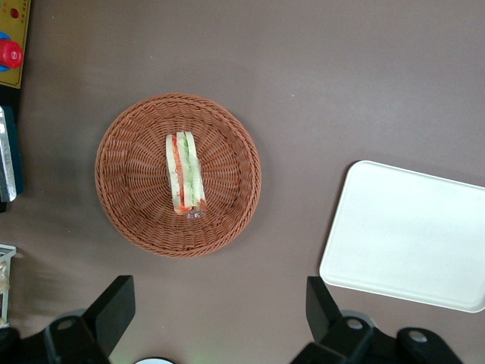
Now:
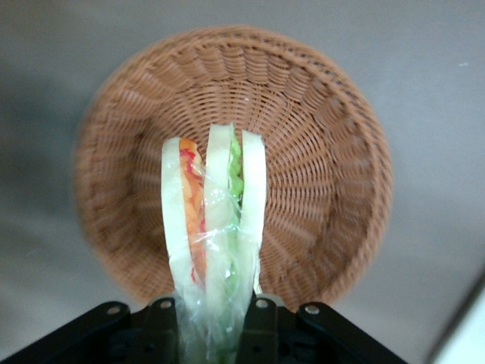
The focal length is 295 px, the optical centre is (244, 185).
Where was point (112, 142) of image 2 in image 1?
[114, 157]
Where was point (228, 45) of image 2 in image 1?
[168, 102]
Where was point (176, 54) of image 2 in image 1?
[143, 109]
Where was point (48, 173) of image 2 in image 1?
[77, 180]
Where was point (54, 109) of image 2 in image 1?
[79, 144]
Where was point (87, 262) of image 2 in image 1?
[103, 233]
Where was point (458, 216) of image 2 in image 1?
[312, 176]
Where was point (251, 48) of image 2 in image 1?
[179, 102]
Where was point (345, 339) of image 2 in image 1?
on the gripper
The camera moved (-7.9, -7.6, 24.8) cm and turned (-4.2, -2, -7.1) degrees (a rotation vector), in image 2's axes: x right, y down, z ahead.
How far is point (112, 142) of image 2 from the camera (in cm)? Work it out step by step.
Same point in image 1: (114, 157)
Lens distortion: small
Corrected for the turn = (114, 157) rotated by (4.2, 2, 7.1) degrees = (130, 120)
Parallax in y = 120 - 142 = -22 px
Pixels from centre = 120 - 185 = -65 px
Depth = (focal length * move down - pixels from centre * move ahead) / parallax = (295 * (-7.6) - (-65) * 24.8) / (-22) = (-2242 - (-1612)) / (-22) = -630 / (-22) = 28.6 cm
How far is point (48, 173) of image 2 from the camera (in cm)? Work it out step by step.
Same point in image 1: (77, 180)
Lens distortion: small
Corrected for the turn = (77, 180) rotated by (4.2, 2, 7.1) degrees = (92, 139)
Parallax in x = 92 - 48 = 44 px
Pixels from centre = 92 - 244 = -152 px
Depth = (focal length * move right - pixels from centre * move ahead) / parallax = (295 * (-7.9) - (-152) * 24.8) / 44 = (-2330.5 - (-3769.6)) / 44 = 1439.1 / 44 = 32.7 cm
